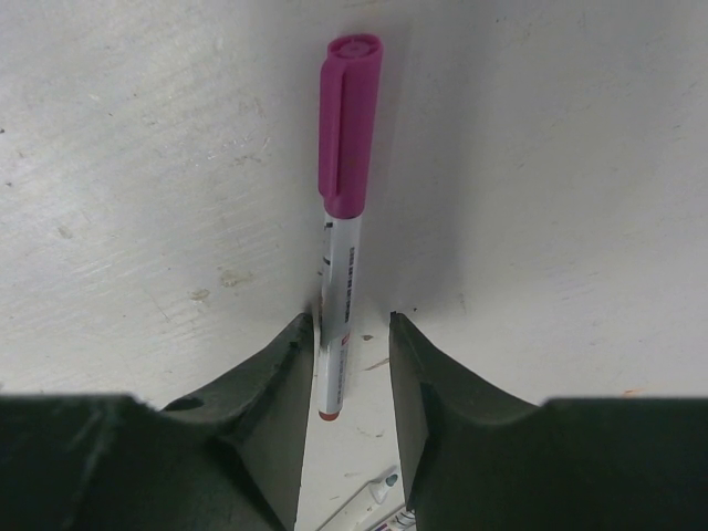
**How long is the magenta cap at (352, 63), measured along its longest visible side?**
About 42 mm, I think.

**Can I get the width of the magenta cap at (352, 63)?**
12 mm, roughly.

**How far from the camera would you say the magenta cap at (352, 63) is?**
87 mm from the camera.

